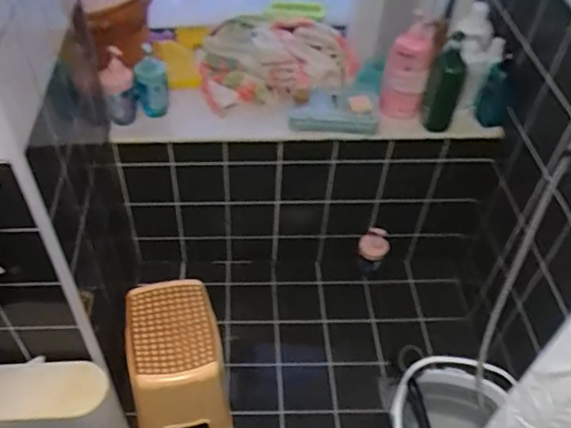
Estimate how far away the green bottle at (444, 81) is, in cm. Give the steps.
Opposite edges: (459, 30), (431, 132)
Actual size ≈ 27.1 cm
Size in pixels = √((459 − 431)² + (132 − 30)²) = 106 px
Focal length ≈ 550 px
Distance from the camera = focal length × actual size ÷ size in pixels = 550 × 27.1 ÷ 106 = 140.6 cm
